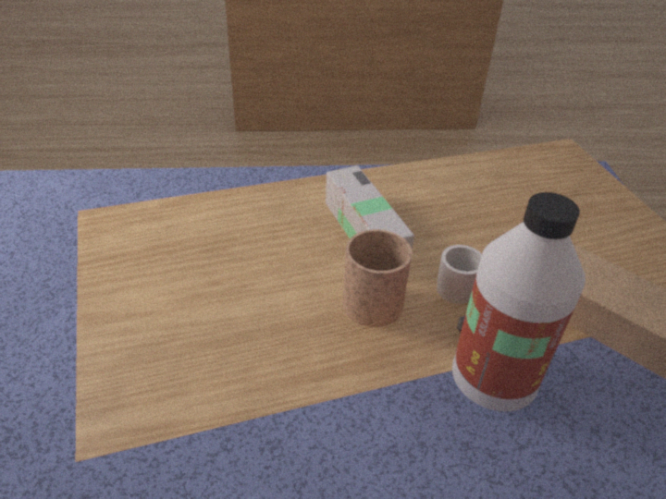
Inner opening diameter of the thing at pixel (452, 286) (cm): 3.1 cm
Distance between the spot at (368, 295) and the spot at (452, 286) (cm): 8.1 cm
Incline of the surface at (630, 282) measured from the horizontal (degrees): 0 degrees
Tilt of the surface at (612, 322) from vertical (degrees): 0 degrees
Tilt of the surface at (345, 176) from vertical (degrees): 90 degrees
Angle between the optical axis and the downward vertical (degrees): 49 degrees
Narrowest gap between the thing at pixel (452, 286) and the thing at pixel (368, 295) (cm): 3.3 cm
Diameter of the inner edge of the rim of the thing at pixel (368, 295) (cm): 4.8 cm
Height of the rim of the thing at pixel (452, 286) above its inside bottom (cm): 3.2 cm
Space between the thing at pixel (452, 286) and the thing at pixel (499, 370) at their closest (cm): 4.2 cm
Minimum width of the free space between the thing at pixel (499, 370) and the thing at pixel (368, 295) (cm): 5.7 cm
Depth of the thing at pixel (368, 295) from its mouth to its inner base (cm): 5.5 cm
